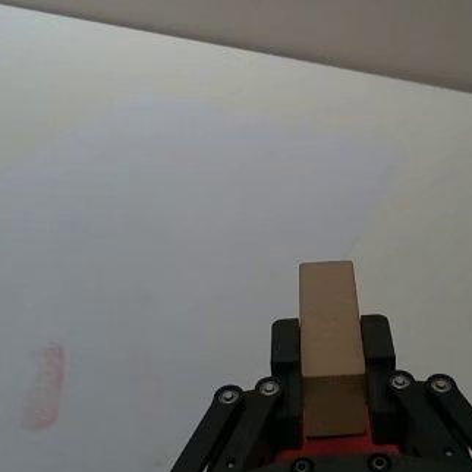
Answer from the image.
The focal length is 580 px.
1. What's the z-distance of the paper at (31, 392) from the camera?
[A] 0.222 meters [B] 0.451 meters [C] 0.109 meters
[A]
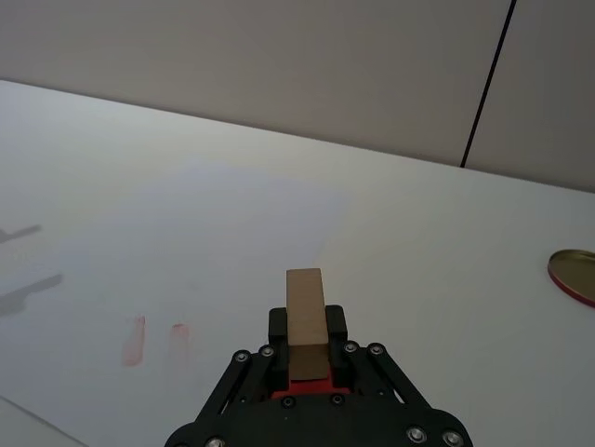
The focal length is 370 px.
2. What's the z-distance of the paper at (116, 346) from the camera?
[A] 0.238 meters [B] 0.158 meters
[A]
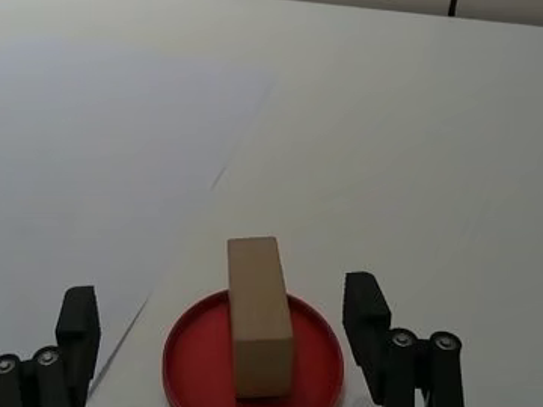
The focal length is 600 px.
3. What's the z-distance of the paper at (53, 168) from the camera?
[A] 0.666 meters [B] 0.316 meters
[B]
